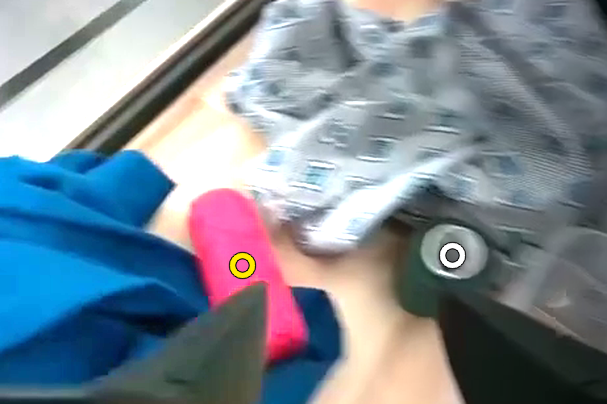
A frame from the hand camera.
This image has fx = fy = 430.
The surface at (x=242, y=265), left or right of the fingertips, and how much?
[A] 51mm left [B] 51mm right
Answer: [A]
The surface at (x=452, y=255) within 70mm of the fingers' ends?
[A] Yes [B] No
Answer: [B]
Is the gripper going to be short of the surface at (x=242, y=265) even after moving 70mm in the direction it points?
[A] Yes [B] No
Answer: [A]
